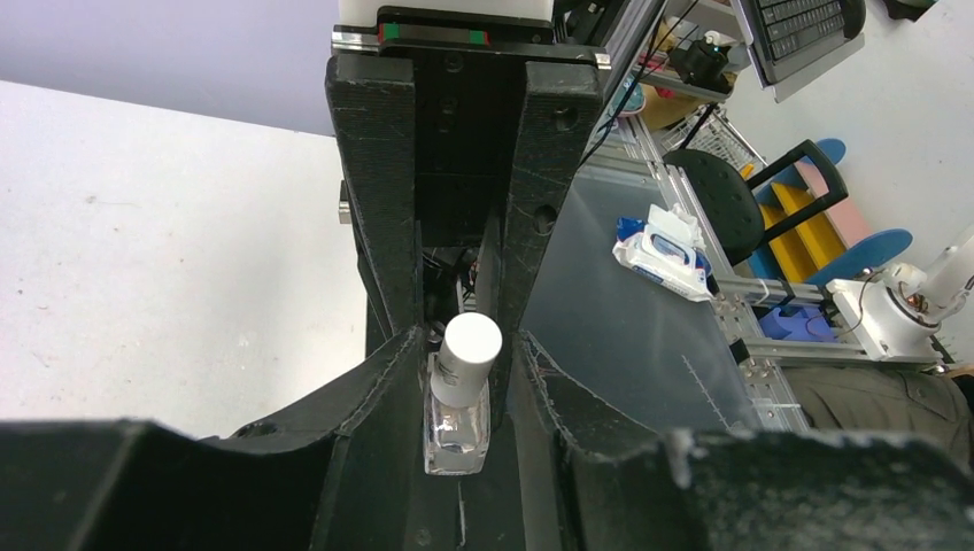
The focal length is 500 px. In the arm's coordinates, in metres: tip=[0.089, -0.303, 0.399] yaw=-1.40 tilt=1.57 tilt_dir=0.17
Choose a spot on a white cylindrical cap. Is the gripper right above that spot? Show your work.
White cylindrical cap: at (471, 339)
Spot straight below the gripper: (467, 337)
Gap right in the picture ≈ -0.003 m
Gap up in the picture ≈ -0.011 m
Picture right, in the arm's axes = (cos(yaw), sin(yaw)) = (cos(-1.40), sin(-1.40)) = (0.170, -0.985)
Picture up, in the arm's axes = (-sin(yaw), cos(yaw)) = (0.985, 0.170)
Move = gap right × picture right + gap up × picture up = -0.003 × (0.170, -0.985) + (-0.011) × (0.985, 0.170) = (-0.011, 0.001) m
Goal = tip + move = (0.089, -0.303) + (-0.011, 0.001) = (0.078, -0.302) m
Distance to move = √((-0.011)² + 0.001²) = 0.011 m
Lined up (within 0.02 m)? 0.011 < 0.02, so yes
